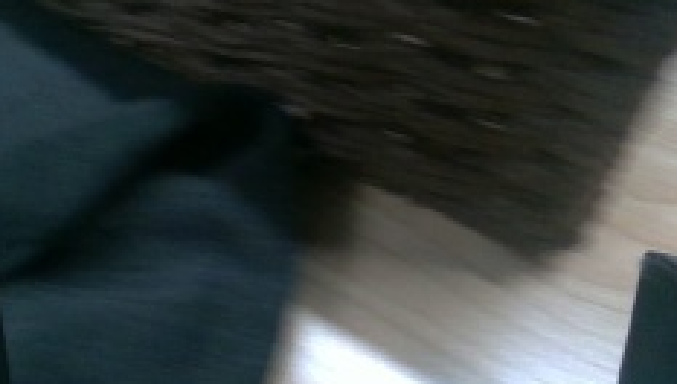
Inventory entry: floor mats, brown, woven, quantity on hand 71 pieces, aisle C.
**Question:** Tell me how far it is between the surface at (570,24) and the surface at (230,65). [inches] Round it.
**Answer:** 3 in.

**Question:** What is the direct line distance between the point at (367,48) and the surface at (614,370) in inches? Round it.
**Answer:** 3 in.

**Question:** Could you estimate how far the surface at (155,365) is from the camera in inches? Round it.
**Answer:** 5 in.

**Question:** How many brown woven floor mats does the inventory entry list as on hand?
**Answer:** The entry lists 71 pieces on hand.

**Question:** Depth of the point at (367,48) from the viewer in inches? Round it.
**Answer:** 5 in.

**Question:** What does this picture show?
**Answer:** It is a blurry view of dark bluish fabric next to a dark brown, textured rug-like piece on a light wood-look surface.

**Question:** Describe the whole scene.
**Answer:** Dark blue-grey fabric with folds fills the left side, and a dark brown, rough-textured piece that looks like a rug or mat stretches across the top. Beneath them is a pale surface with a wood-like grain and a bright patch of light near the bottom. The image is blurred, and a dark object, perhaps part of the gripper, pokes in at the lower right edge.

